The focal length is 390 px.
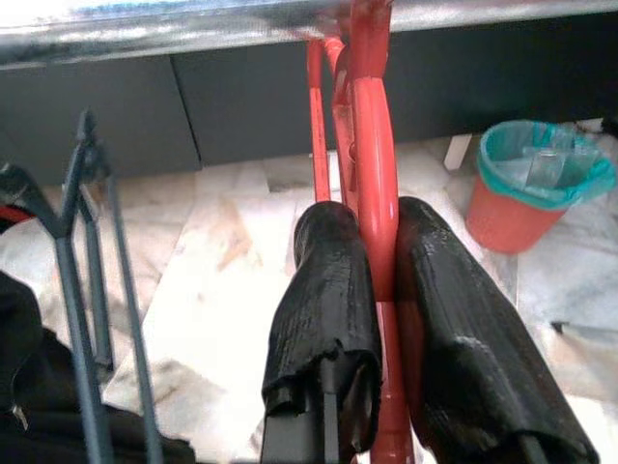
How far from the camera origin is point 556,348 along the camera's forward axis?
86.3 cm

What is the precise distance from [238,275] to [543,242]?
0.816 m

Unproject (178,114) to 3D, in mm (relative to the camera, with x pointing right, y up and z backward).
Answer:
(-281, 231, -833)

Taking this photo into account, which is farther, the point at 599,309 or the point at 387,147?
the point at 599,309

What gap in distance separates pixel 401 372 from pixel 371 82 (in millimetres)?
64

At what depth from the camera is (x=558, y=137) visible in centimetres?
92.2

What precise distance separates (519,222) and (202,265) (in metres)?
0.782

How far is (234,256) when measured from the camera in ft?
3.351

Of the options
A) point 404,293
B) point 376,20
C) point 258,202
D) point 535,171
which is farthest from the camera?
point 258,202

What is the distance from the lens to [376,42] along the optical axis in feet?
0.300

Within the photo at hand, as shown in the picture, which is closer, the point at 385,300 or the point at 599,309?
the point at 385,300

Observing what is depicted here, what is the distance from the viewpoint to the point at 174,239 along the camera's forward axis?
104.5cm

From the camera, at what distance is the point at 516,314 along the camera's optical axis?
0.061 metres

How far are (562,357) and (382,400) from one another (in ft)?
3.222

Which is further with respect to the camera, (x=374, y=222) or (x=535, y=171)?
(x=535, y=171)

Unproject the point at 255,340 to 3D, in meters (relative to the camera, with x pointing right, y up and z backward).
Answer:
(-0.123, -0.266, -0.878)

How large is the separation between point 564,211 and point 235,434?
84.7 cm

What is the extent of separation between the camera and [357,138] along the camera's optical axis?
0.089 metres

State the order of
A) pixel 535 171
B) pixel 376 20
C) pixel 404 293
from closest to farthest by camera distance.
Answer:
pixel 404 293 → pixel 376 20 → pixel 535 171

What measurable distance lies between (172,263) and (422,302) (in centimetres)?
102.0

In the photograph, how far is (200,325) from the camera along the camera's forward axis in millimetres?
902

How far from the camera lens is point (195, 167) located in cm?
94.3

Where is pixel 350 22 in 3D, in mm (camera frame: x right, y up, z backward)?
(10, 49, -96)
